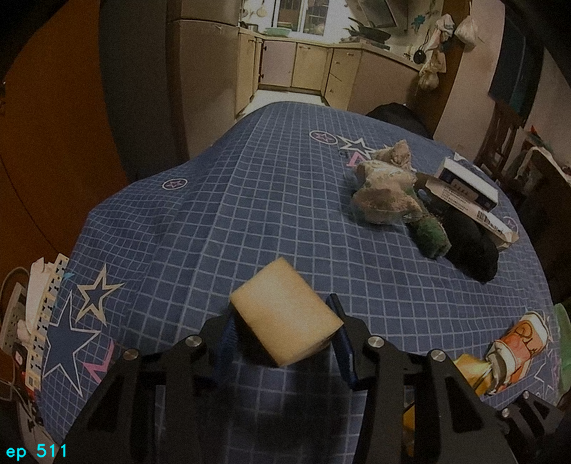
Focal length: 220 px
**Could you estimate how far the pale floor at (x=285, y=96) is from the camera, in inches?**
87.7

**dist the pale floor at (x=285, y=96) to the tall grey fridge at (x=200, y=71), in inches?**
81.8

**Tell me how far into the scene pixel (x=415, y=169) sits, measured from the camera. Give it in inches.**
10.5

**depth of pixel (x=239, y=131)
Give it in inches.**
10.9

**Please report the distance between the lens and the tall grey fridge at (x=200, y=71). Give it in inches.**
21.7

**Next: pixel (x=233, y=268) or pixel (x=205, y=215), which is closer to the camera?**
pixel (x=233, y=268)

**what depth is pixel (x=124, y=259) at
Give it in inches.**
7.4

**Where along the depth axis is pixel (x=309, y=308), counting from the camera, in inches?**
3.4

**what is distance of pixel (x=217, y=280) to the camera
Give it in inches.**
5.2

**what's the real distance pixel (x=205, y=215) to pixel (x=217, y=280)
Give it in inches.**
2.4

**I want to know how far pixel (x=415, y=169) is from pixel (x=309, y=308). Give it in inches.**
11.4

